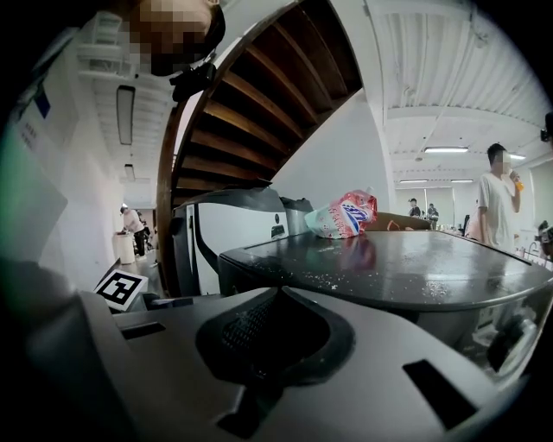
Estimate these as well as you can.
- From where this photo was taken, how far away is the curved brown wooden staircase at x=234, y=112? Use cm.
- Its depth is about 100.5 centimetres.
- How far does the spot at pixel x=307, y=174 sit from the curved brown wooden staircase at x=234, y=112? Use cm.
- Approximately 114.0 centimetres.
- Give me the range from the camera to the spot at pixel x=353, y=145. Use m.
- 1.360 metres, roughly.
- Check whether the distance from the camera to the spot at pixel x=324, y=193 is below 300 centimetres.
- Yes
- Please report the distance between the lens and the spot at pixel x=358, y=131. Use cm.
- Roughly 130.5 centimetres.
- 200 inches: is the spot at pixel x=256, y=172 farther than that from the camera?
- No
